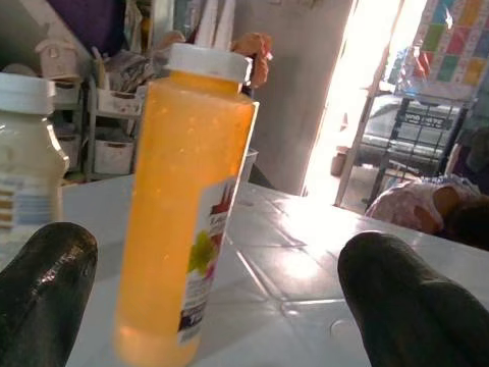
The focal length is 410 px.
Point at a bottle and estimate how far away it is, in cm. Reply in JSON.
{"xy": [182, 203], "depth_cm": 19.0}
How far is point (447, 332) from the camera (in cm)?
6.6
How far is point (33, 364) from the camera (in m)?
0.067
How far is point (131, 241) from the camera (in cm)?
21.0
